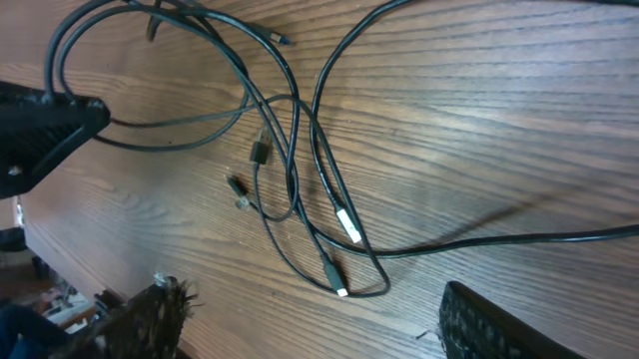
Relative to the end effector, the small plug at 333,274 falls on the right.
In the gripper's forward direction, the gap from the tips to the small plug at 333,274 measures 14.6 cm.
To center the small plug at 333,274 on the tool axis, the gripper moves 1.4 cm to the right and 11.9 cm down.
